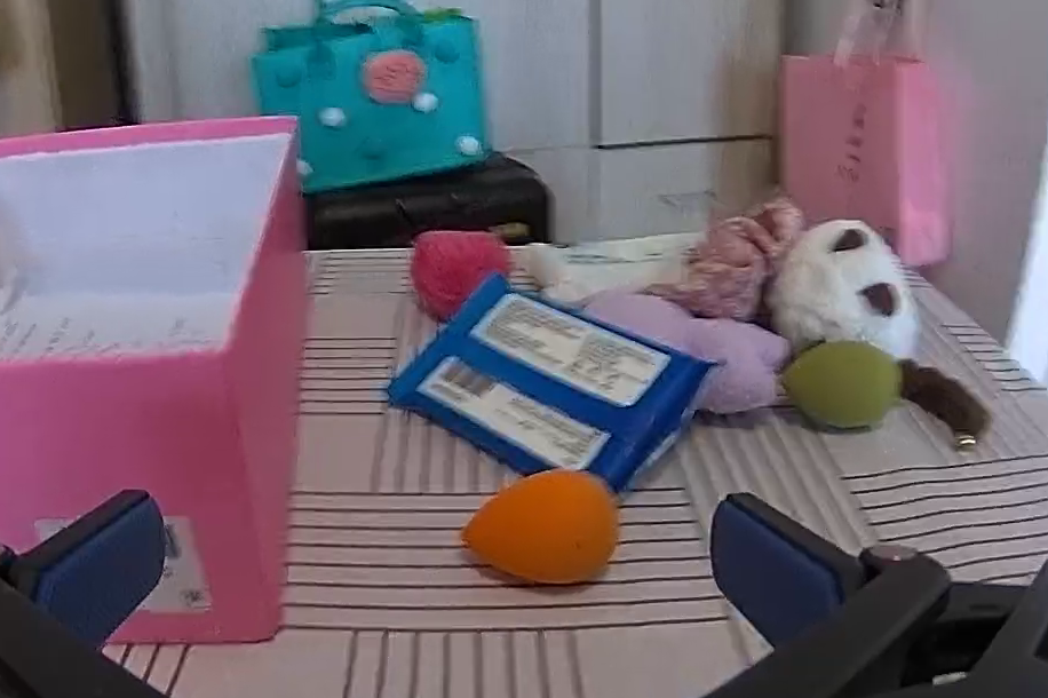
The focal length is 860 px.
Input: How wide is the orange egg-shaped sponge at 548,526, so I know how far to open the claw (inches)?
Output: 2.1in
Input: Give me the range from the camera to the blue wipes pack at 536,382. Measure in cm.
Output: 36.5cm
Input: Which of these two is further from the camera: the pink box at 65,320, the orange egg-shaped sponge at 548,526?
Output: The pink box
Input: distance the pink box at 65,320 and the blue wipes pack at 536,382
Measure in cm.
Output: 28.2cm
